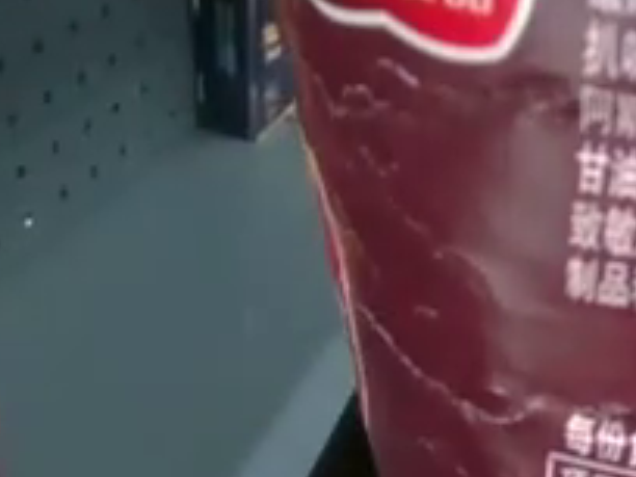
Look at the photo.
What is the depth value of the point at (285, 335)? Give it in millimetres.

476 mm

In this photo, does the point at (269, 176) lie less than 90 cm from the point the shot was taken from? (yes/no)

yes

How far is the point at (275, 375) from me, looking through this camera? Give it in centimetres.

45.2 cm

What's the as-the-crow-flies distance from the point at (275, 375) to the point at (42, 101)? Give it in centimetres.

15.6 cm

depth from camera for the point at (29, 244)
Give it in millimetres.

494 mm

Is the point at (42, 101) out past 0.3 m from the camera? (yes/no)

yes

